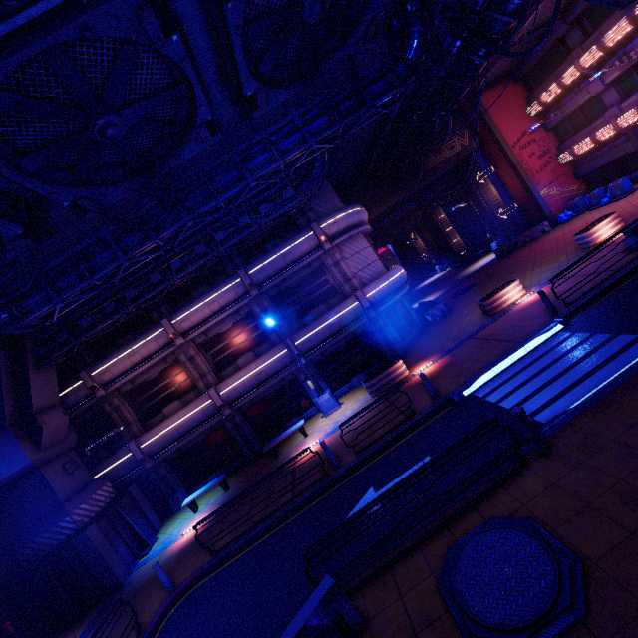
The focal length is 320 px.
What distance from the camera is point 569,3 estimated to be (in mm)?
20250

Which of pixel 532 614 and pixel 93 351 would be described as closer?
pixel 532 614

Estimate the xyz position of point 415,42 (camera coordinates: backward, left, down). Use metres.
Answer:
(-11.47, -3.46, -9.95)

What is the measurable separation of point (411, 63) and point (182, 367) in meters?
17.9

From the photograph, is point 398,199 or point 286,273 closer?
point 286,273

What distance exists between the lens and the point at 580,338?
10008 millimetres

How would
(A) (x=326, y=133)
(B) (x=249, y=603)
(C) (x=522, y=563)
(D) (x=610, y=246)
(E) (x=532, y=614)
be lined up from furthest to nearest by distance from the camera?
(D) (x=610, y=246) > (A) (x=326, y=133) > (B) (x=249, y=603) > (C) (x=522, y=563) > (E) (x=532, y=614)

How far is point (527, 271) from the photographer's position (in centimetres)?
1942

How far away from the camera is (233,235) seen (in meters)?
15.6

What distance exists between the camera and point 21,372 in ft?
47.0

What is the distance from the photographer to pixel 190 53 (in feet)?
24.6

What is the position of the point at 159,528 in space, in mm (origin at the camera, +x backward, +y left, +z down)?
(-16953, 8450, 11152)

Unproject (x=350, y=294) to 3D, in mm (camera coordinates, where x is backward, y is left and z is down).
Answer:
(-18750, -1846, -1436)

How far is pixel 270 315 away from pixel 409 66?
12969 millimetres

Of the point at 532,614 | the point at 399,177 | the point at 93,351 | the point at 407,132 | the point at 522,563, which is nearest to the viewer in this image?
the point at 532,614

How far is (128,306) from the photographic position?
599 inches

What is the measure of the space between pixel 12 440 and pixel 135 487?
6127 millimetres

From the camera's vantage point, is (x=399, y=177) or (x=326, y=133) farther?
(x=399, y=177)

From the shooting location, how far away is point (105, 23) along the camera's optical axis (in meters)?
5.72

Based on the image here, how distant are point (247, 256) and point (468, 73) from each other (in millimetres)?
14425

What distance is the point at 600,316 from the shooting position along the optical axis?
10.5 metres

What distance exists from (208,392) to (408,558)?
1362cm

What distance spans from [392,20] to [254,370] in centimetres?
1640
